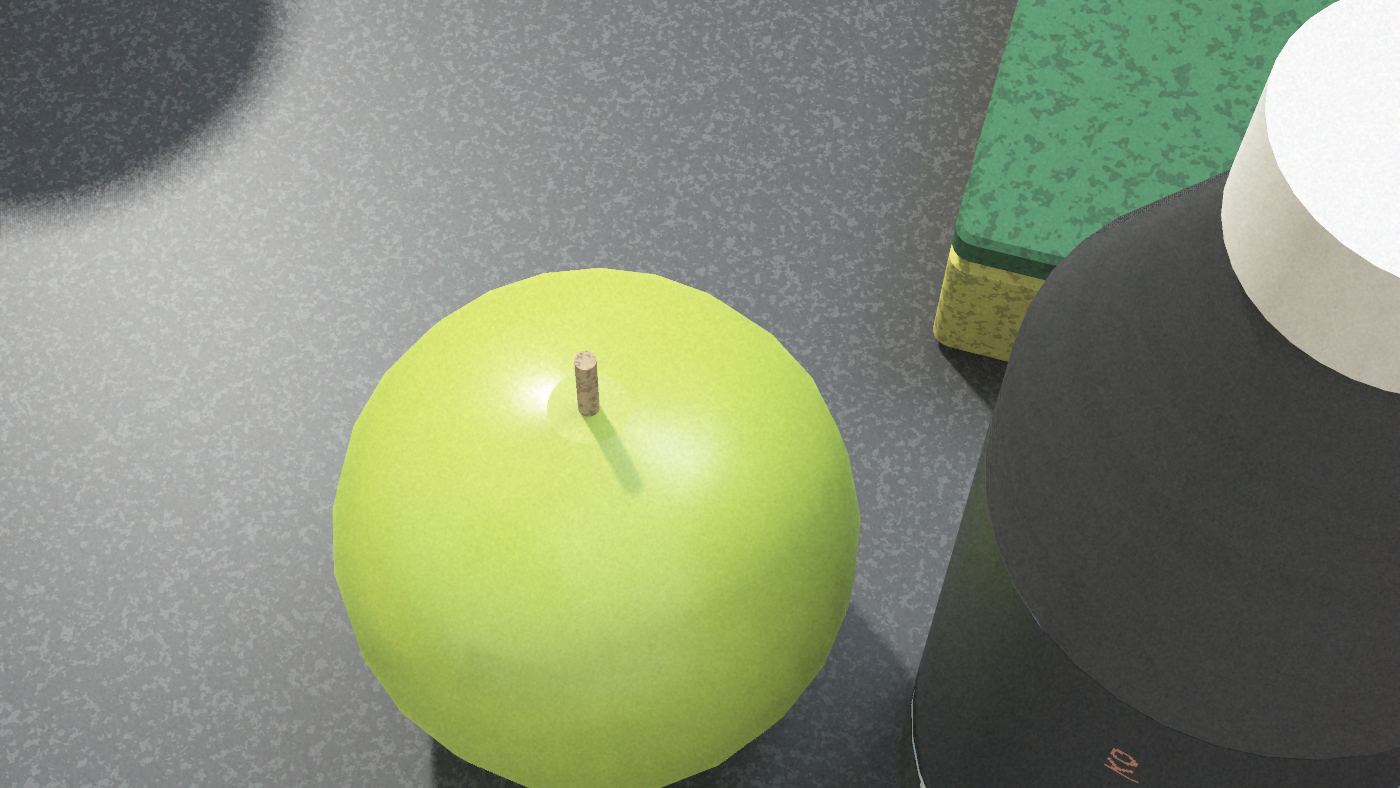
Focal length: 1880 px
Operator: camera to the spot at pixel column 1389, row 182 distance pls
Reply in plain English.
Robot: Measured from the camera, the spot at pixel column 1389, row 182 is 136 mm away.
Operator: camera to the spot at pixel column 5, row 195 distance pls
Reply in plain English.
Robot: Measured from the camera, the spot at pixel column 5, row 195 is 306 mm away.
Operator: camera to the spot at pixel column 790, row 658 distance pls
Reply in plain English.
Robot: Measured from the camera, the spot at pixel column 790, row 658 is 224 mm away.
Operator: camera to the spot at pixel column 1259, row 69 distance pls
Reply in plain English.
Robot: Measured from the camera, the spot at pixel column 1259, row 69 is 284 mm away.
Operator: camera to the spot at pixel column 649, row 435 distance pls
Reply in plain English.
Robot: Measured from the camera, the spot at pixel column 649, row 435 is 215 mm away.
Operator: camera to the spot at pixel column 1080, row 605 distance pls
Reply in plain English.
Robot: Measured from the camera, the spot at pixel column 1080, row 605 is 170 mm away.
